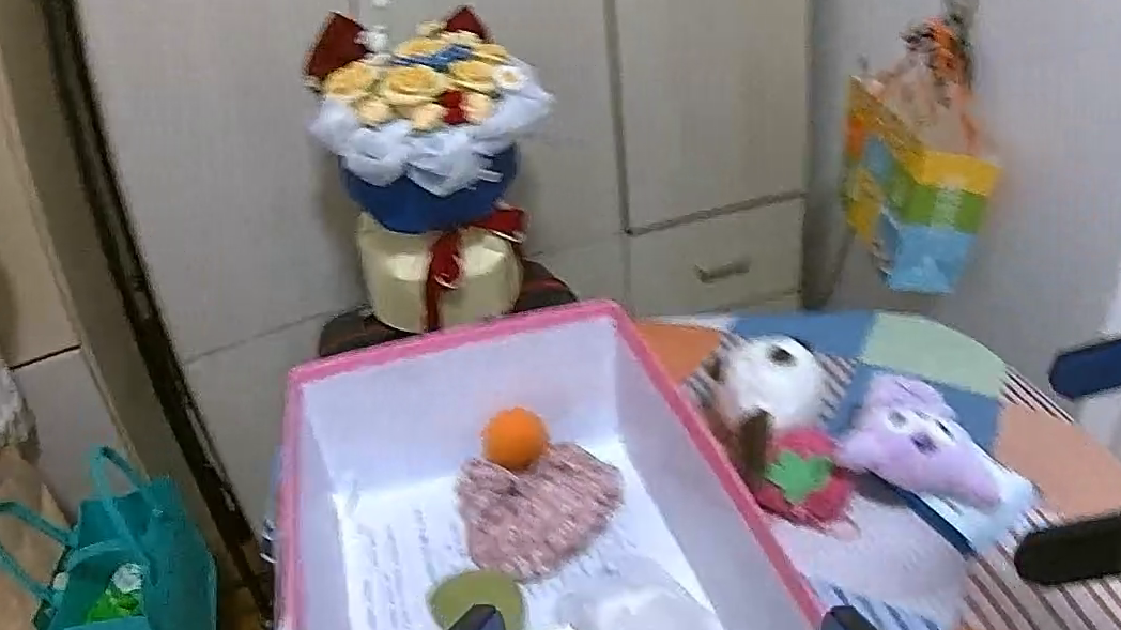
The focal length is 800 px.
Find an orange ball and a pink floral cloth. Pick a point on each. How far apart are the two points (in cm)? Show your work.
Orange ball: pixel (513, 432), depth ≈ 47.8 cm
Pink floral cloth: pixel (540, 504), depth ≈ 44.4 cm
Difference across the image ≈ 4.5 cm
Depth difference = 47.8 − 44.4 = 3.4 cm
Total distance = √(difference across the image² + depth difference²) = √(4.5² + 3.4²) = 5.6 cm
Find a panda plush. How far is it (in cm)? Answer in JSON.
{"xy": [770, 375], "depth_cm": 50.1}
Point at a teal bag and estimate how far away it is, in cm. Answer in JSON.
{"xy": [123, 589], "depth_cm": 88.2}
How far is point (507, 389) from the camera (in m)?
0.490
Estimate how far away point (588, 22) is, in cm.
99.7
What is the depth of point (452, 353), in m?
0.464
